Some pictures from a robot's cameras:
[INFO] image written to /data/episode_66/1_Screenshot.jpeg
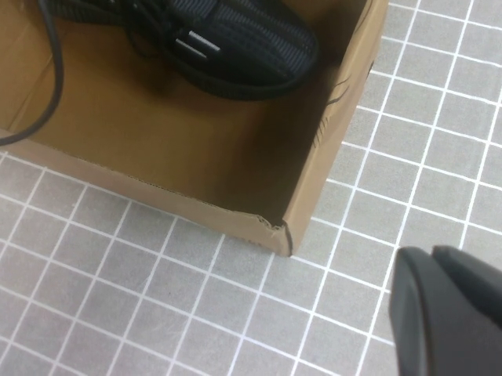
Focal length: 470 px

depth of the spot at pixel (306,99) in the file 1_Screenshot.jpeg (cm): 46
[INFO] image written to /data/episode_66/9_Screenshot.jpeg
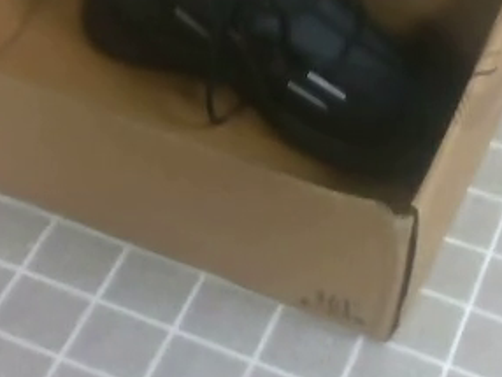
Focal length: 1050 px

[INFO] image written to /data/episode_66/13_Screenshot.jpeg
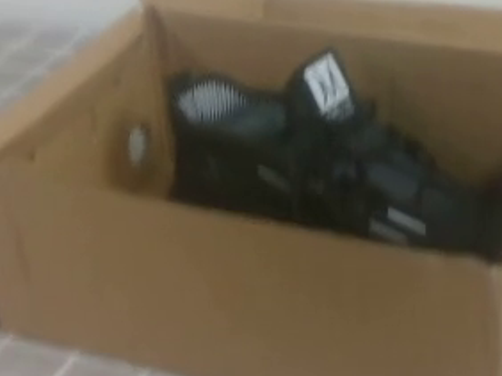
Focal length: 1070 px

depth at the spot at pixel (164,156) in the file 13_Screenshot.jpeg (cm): 82
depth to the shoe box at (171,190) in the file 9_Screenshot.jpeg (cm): 53
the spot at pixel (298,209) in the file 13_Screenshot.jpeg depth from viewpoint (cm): 68
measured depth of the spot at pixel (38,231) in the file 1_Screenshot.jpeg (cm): 45
